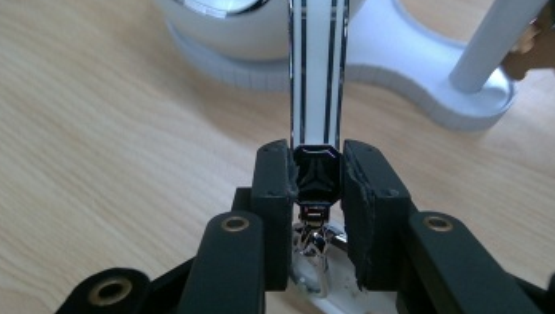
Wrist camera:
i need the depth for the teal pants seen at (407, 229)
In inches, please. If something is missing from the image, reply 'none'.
none

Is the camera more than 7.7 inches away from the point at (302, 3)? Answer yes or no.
no

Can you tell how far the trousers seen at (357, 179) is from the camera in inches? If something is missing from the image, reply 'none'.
none

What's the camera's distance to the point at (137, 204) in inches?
approx. 7.4 inches

